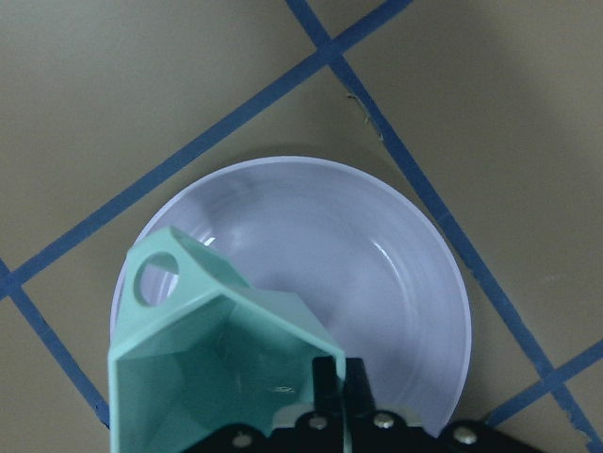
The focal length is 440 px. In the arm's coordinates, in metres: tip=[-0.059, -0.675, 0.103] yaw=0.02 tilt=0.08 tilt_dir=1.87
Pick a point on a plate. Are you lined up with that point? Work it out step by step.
Plate: pixel (313, 228)
Where the gripper would land: (330, 318)
Offset right in the picture ≈ -0.009 m
Offset up in the picture ≈ 0.053 m
Picture right, in the arm's axes = (cos(yaw), sin(yaw)) = (cos(0.02), sin(0.02)) = (1.000, 0.020)
Picture up, in the arm's axes = (-sin(yaw), cos(yaw)) = (-0.020, 1.000)
Move = offset right × picture right + offset up × picture up = -0.009 × (1.000, 0.020) + 0.053 × (-0.020, 1.000) = (-0.010, 0.053) m
Target = tip + move = (-0.059, -0.675) + (-0.010, 0.053) = (-0.069, -0.622) m
Distance to move = √((-0.010)² + 0.053²) = 0.054 m
Lined up (within 0.02 m)? 0.054 ≥ 0.02, so no
